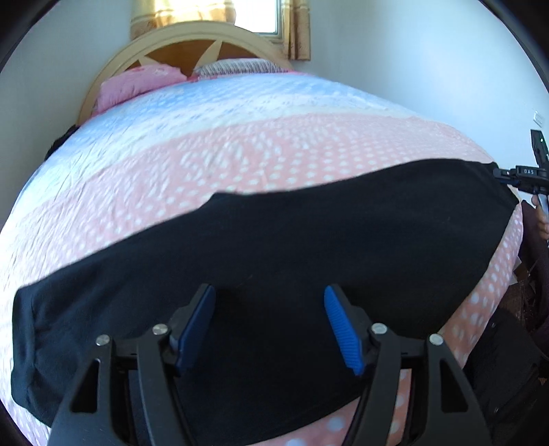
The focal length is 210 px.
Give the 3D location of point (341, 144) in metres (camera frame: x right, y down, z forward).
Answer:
(0.105, -0.129, 0.270)

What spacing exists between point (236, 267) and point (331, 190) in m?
0.104

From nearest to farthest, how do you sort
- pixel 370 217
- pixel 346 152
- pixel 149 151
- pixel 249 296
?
pixel 249 296
pixel 370 217
pixel 346 152
pixel 149 151

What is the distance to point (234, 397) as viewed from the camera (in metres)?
0.079

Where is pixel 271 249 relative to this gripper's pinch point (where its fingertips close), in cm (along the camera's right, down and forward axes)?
(0.2, -2.5, 0.4)

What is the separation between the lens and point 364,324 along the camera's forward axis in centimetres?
7.4

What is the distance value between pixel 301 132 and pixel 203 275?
274 millimetres

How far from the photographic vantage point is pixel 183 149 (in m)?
0.275

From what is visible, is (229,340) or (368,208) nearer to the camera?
(229,340)

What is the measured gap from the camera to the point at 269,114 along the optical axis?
379 millimetres

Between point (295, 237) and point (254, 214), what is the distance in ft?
0.113

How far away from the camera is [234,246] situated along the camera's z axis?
136 mm

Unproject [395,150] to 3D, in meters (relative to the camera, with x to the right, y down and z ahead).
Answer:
(0.192, -0.127, 0.258)

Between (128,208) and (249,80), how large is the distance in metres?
0.970

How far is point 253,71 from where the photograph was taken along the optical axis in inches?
45.04

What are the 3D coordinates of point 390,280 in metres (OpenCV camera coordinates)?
(0.078, 0.029, 0.117)

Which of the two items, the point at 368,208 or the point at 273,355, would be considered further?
the point at 368,208

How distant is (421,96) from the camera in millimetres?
1012

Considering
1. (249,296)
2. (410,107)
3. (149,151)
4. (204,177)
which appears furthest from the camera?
(410,107)

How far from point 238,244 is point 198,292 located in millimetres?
48

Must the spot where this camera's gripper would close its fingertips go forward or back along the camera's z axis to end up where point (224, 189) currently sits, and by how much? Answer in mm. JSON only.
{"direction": "forward", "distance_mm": 75}

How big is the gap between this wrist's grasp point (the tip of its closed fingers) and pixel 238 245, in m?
0.034

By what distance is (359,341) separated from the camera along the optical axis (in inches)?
2.56

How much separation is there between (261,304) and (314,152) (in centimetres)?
21.3

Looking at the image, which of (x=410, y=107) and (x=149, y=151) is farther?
(x=410, y=107)

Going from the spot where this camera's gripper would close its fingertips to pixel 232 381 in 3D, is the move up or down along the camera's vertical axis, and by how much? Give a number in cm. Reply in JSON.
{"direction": "down", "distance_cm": 3.8}

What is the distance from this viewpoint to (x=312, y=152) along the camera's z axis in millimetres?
255
